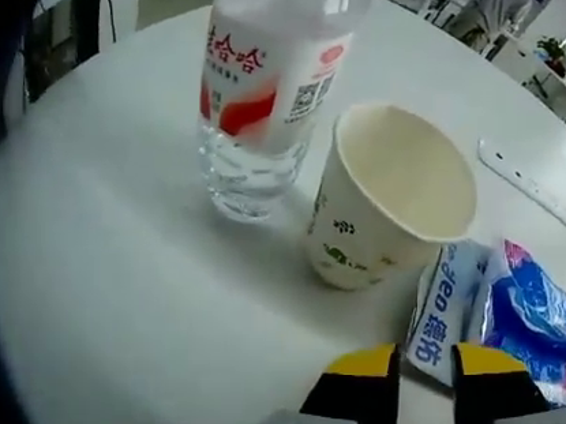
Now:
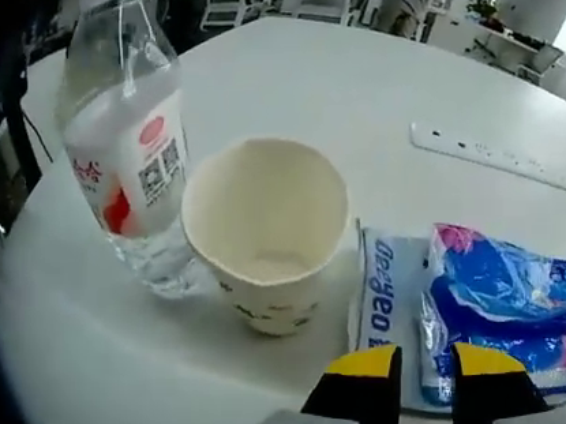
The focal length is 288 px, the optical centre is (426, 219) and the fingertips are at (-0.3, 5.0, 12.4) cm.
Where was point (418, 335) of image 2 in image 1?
[463, 323]
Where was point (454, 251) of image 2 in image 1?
[510, 262]
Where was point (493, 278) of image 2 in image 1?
[533, 294]
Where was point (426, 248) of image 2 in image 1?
[484, 254]
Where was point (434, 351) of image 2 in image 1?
[483, 336]
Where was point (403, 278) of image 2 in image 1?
[461, 272]
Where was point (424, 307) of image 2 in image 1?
[488, 297]
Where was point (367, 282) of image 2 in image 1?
[440, 265]
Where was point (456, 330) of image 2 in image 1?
[497, 327]
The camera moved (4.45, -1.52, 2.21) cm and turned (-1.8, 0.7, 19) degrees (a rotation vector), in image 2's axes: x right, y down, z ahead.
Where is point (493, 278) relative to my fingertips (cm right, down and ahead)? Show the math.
In image 1: (533, 294)
Lens distortion: too large to triangulate
Depth by eye ≈ 16.3 cm
Right of the camera ≈ 3.9 cm
Down from the camera ≈ 3.5 cm
Offset = (right, down, depth) - fingertips = (3.9, 3.5, 16.3) - (-0.3, 5.0, 12.4) = (4.2, -1.5, 3.9) cm
Between the fingers? no
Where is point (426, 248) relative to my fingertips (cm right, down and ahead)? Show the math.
In image 1: (484, 254)
Lens distortion: small
Without the rotation = (484, 254) rotated by (1.8, -0.7, -19) degrees = (487, 225)
Disparity in x = 487 - 426 = 61 px
Pixels from centre = 487 - 426 = 61 px
Depth = (focal length × move right - pixels from centre × move ahead) / disparity = (288 × 4.45 - 61 × 2.21) / 61 = (1281.6 - 134.81) / 61 = 1146.79 / 61 = 18.8 cm
Right of the camera = (x - centre x) × depth / focal length = (426 - 426) × 18.8 / 288 = 0.0 cm
Down from the camera = (y - centre y) × depth / focal length = (248 - 219) × 18.8 / 288 = 1.9 cm
Offset = (right, down, depth) - fingertips = (0.0, 1.9, 18.8) - (-0.3, 5.0, 12.4) = (0.3, -3.1, 6.4) cm
Between the fingers? no
